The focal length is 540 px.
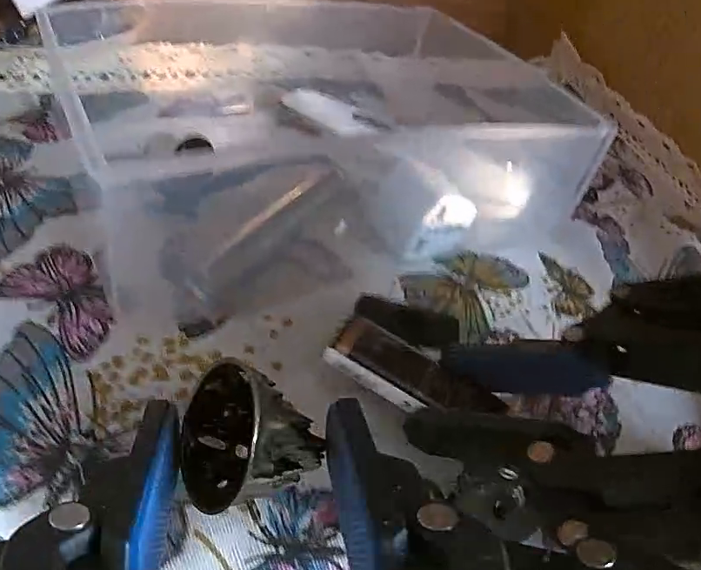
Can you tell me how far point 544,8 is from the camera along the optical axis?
1.569 feet

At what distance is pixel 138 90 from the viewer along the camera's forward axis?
0.293 m

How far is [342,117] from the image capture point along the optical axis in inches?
11.44

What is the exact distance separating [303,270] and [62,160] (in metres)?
0.136

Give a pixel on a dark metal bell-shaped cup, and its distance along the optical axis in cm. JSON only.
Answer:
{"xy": [224, 448], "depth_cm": 11.6}

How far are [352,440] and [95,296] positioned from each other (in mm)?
123

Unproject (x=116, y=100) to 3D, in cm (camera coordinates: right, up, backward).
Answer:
(-13.5, 11.0, -27.9)

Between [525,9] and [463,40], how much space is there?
0.855 feet

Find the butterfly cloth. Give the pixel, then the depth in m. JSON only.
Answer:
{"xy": [11, 329], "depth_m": 0.157}

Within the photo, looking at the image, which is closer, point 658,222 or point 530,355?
point 530,355

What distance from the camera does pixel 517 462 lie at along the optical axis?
13.5 cm

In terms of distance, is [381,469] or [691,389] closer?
[381,469]

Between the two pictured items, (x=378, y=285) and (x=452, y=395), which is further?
(x=378, y=285)

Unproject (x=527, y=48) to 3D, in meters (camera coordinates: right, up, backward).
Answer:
(0.199, 0.249, -0.515)

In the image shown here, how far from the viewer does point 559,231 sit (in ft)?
0.973

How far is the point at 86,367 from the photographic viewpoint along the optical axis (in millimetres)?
157

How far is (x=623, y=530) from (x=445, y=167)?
0.456 ft

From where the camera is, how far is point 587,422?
20.0 centimetres

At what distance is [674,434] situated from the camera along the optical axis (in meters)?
0.207
